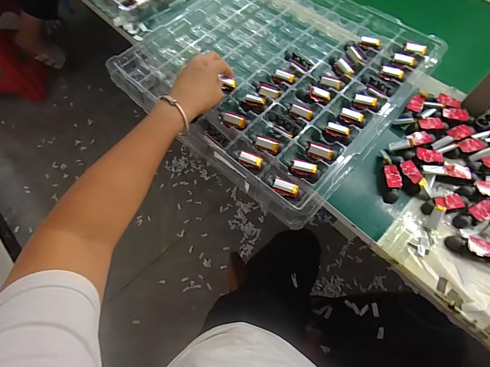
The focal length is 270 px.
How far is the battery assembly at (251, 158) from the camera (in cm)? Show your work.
Edges: (238, 154), (261, 164)
Actual size ≈ 3.9 cm
Apparent size = sqrt((261 - 238)^2 + (164 - 154)^2) = 25 px
Depth = focal length * actual size / apparent size = 270 * 3.9 / 25 = 42.1 cm
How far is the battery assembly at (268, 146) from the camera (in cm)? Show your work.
Edges: (255, 139), (279, 149)
Actual size ≈ 4.1 cm
Apparent size = sqrt((279 - 255)^2 + (149 - 139)^2) = 26 px
Depth = focal length * actual size / apparent size = 270 * 4.1 / 26 = 42.6 cm
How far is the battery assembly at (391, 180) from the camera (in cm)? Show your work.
Edges: (385, 150), (389, 204)
Actual size ≈ 8.3 cm
Apparent size = sqrt((389 - 385)^2 + (204 - 150)^2) = 54 px
Depth = focal length * actual size / apparent size = 270 * 8.3 / 54 = 41.5 cm
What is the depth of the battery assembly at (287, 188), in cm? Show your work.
Edges: (273, 183), (298, 193)
Actual size ≈ 3.9 cm
Apparent size = sqrt((298 - 273)^2 + (193 - 183)^2) = 27 px
Depth = focal length * actual size / apparent size = 270 * 3.9 / 27 = 39.0 cm
